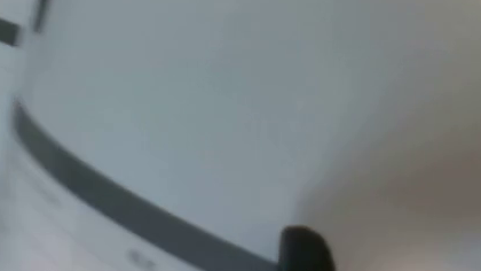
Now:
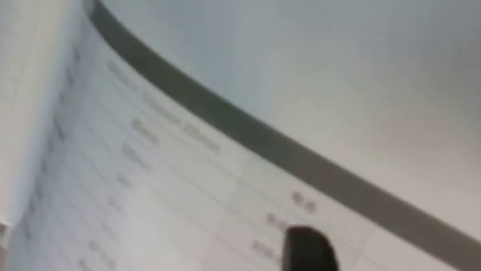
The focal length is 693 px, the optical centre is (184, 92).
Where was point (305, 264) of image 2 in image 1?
on the gripper
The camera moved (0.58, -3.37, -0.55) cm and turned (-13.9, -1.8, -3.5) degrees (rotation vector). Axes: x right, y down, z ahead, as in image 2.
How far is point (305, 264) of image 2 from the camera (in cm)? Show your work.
Same point in image 1: it moves with the camera, so can't triangulate
Estimated depth ≈ 10.1 cm
